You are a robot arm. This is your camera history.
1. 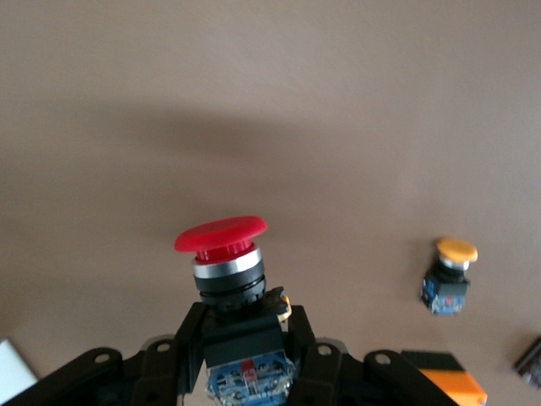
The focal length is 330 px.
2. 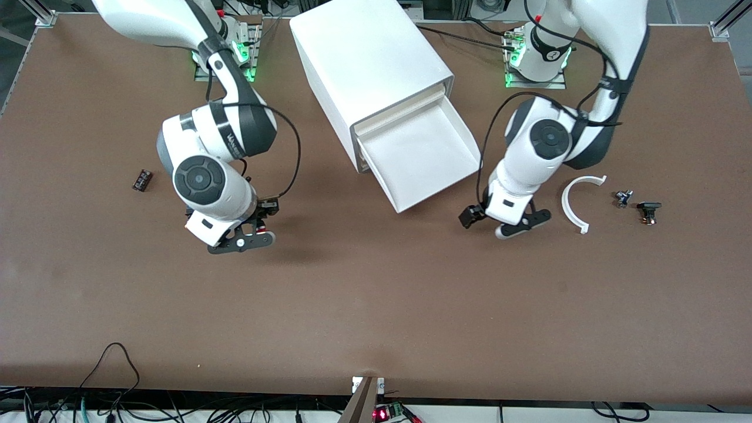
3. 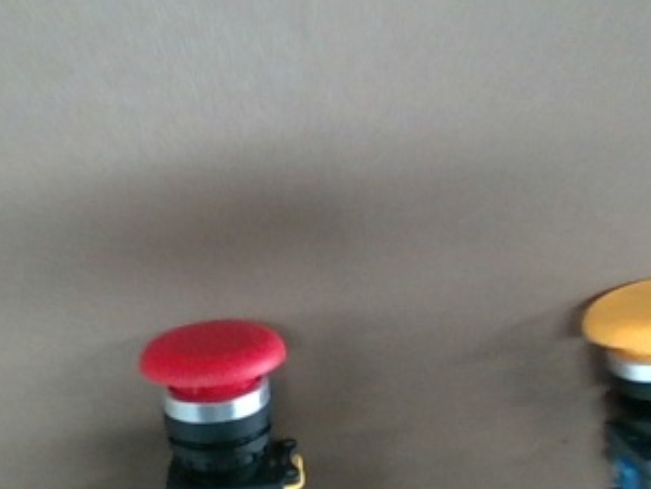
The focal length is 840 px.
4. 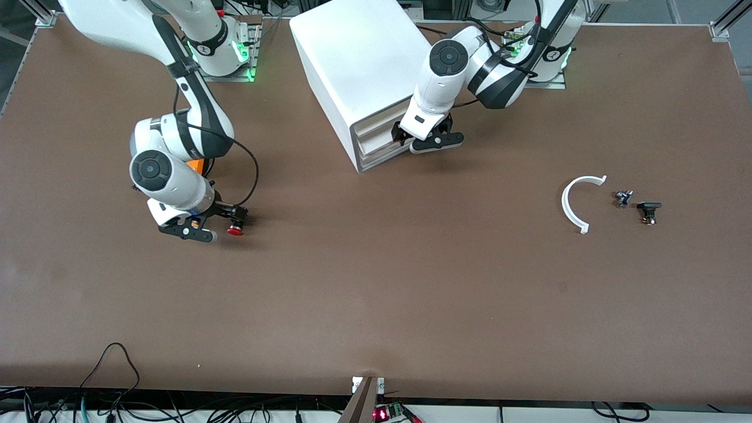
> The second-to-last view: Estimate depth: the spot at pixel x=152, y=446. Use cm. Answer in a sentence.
The image puts the spot at pixel x=152, y=446 at a depth of 24.5 centimeters.
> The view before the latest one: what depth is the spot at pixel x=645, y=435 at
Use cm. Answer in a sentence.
The camera depth at the spot at pixel x=645, y=435 is 23.7 centimeters.
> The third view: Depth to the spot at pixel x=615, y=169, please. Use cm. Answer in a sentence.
The estimated depth of the spot at pixel x=615, y=169 from the camera is 24.3 centimeters.
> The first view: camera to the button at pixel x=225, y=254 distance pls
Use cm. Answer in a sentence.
Relative to the camera, the button at pixel x=225, y=254 sits at a depth of 13.6 centimeters.
